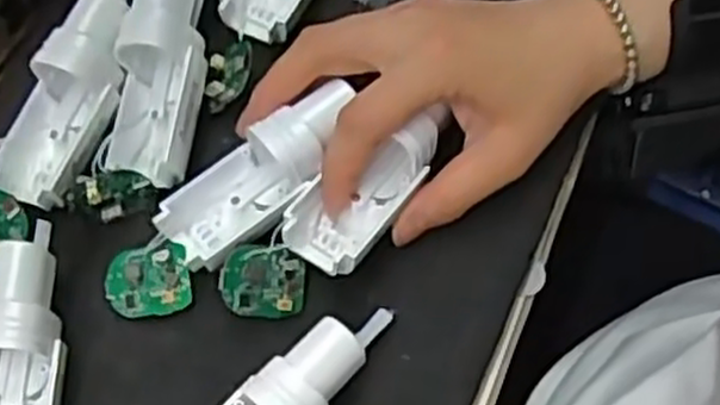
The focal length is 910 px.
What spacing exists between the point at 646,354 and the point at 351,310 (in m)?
0.146

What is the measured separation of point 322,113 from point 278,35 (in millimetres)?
61

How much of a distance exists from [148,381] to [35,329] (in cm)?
5.1

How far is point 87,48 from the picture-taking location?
0.372 metres

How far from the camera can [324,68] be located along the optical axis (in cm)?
35.8

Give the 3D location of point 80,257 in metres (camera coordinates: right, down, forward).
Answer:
(-0.116, 0.023, 0.373)

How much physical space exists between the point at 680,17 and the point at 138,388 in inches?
10.22

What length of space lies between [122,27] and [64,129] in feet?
0.159

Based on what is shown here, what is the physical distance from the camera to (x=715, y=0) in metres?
0.364

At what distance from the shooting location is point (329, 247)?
365 millimetres

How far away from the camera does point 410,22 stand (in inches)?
14.05

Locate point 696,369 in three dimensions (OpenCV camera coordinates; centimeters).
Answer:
(13.4, 6.7, 36.3)

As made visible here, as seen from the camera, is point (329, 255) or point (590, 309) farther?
point (590, 309)

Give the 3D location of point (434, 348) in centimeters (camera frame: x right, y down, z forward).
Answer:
(3.0, 5.8, 35.9)

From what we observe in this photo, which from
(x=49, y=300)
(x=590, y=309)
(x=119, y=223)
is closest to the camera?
(x=49, y=300)

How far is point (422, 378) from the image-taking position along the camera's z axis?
35.5 centimetres

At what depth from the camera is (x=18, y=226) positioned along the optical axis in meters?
0.368

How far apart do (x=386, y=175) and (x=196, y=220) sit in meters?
0.081

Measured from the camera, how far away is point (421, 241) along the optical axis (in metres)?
0.369

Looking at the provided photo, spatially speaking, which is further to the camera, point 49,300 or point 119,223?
point 119,223

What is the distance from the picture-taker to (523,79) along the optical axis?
351 millimetres

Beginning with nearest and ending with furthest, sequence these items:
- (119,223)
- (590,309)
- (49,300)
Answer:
(49,300), (119,223), (590,309)

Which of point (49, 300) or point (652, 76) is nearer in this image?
point (49, 300)
